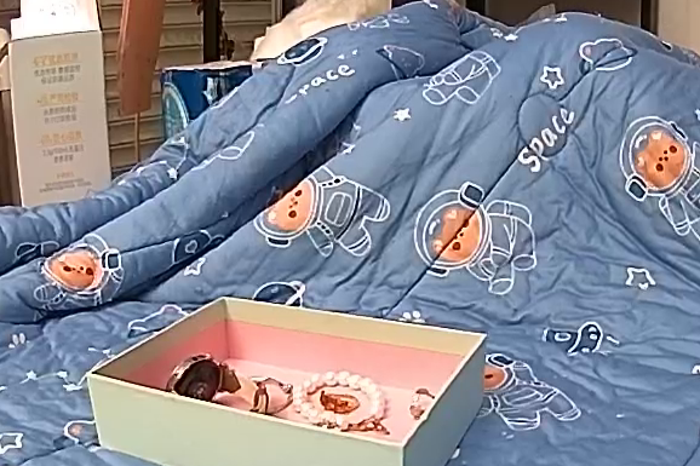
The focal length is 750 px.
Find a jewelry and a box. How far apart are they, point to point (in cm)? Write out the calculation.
Jewelry: at (342, 398), depth ≈ 47.9 cm
Box: at (287, 459), depth ≈ 36.5 cm
Offset across the image ≈ 2.6 cm
Depth offset = 47.9 - 36.5 = 11.4 cm
Straight-line distance = sqrt(offset across the image^2 + depth offset^2) = sqrt(2.6^2 + 11.4^2) = 11.7 cm
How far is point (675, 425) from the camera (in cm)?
44.2
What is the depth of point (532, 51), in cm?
64.8
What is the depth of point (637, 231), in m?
0.63
